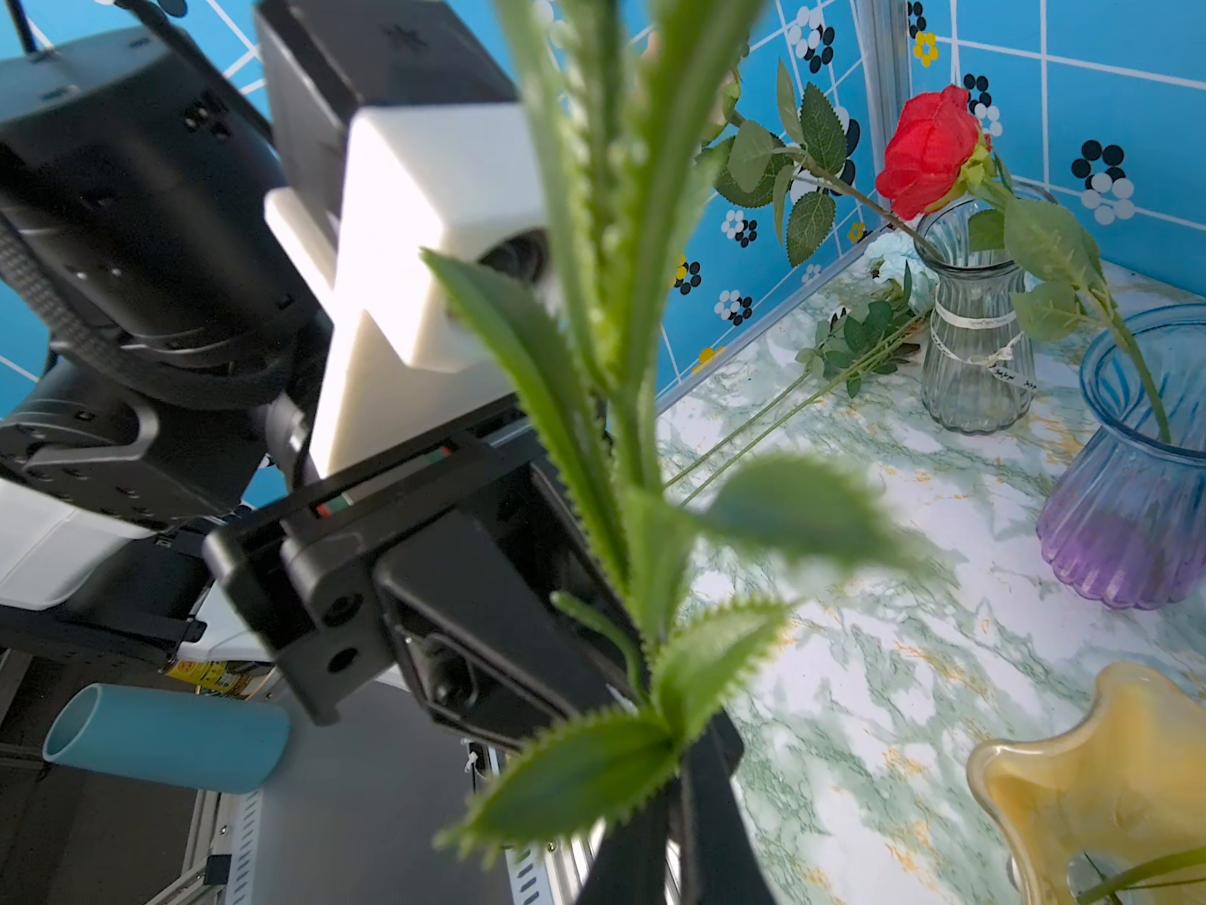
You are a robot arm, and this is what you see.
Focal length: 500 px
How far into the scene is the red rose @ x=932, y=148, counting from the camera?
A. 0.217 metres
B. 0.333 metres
B. 0.333 metres

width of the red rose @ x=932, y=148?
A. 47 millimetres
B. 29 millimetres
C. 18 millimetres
A. 47 millimetres

